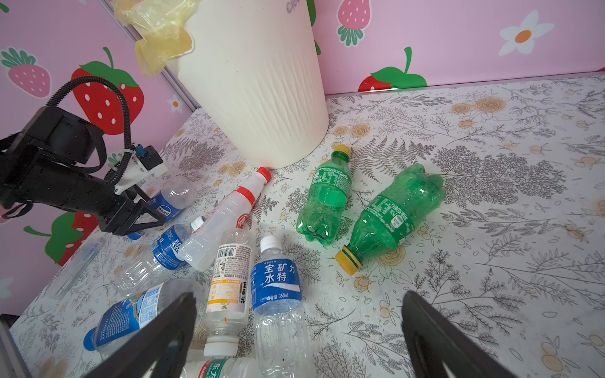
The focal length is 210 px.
(1) Would light from a torch held at the Pocari Sweat bottle at x=282, y=337 have to travel left or right across the picture to reach the green soda bottle at x=414, y=194?
Solution: Right.
(2) Suppose the Pocari Sweat bottle at x=282, y=337 and the green soda bottle at x=414, y=194 switched positions. On which side of the Pocari Sweat bottle at x=282, y=337 would the green soda bottle at x=414, y=194 then be, right or left?
Solution: Left.
